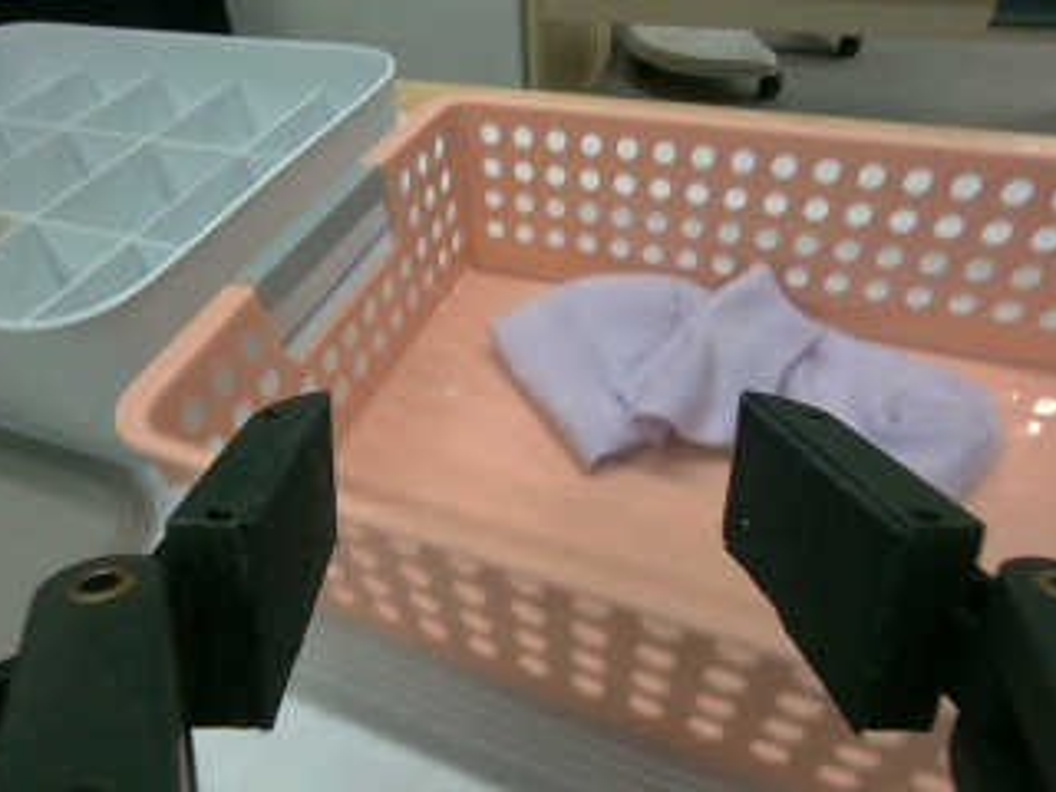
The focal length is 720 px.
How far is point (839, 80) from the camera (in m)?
1.797
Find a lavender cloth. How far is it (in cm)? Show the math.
Position in the image: (635, 354)
Edge pixels: (501, 355), (978, 389)
Apparent size = sqrt((978 - 501)^2 + (389 - 355)^2) = 478 px
Physical size: about 17.5 cm
Depth = focal length * physical size / apparent size = 720 * 17.5 / 478 = 26.4 cm
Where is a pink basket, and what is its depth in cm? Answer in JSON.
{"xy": [968, 245], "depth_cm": 25.8}
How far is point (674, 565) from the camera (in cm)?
23.0
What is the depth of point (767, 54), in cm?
173.7
